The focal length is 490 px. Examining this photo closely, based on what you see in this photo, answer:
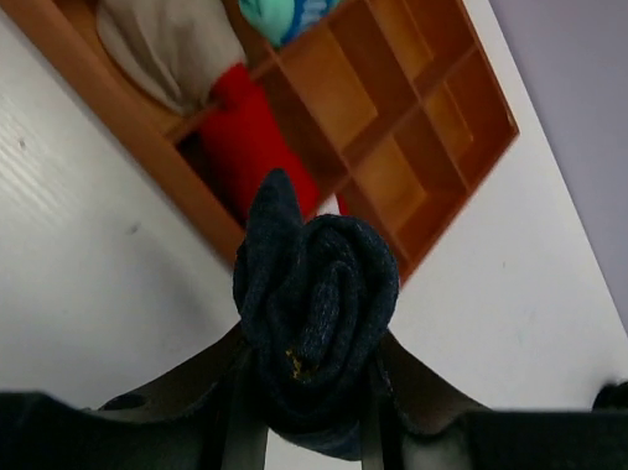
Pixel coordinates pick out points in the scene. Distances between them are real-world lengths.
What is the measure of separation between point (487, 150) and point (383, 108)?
0.108 metres

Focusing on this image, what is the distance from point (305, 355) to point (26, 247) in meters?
0.214

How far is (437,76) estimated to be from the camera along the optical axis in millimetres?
381

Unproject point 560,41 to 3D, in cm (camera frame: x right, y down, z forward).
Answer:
(23.4, -18.4, 45.4)

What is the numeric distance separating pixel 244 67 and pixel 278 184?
147mm

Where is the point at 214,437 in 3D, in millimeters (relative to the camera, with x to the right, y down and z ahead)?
(-14, 29, 68)

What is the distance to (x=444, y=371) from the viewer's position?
44.0cm

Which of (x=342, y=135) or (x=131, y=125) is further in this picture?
(x=342, y=135)

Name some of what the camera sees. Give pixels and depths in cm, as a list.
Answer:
- orange-brown compartment tray [118,109]: 24.7 cm
- dark navy knit socks [316,298]: 10.8 cm
- bench [43,280]: 26.1 cm
- red roll [247,144]: 26.5 cm

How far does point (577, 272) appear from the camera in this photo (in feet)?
1.881

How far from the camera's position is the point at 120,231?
28.3 centimetres

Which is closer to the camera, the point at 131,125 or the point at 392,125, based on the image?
the point at 131,125

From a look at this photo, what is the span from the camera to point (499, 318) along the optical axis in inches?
19.16

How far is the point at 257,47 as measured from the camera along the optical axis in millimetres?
263

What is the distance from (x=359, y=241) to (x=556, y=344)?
1.738 feet

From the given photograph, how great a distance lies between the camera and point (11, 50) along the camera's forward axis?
253mm

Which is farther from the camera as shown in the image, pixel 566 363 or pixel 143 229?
pixel 566 363

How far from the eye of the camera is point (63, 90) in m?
0.266
